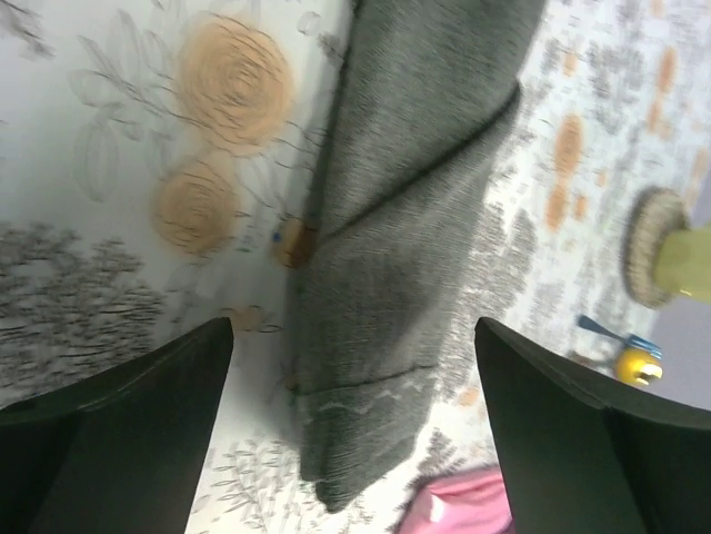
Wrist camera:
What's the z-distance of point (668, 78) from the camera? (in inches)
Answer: 15.2 inches
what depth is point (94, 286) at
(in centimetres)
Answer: 12.5 centimetres
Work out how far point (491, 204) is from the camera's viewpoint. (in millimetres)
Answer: 247 millimetres
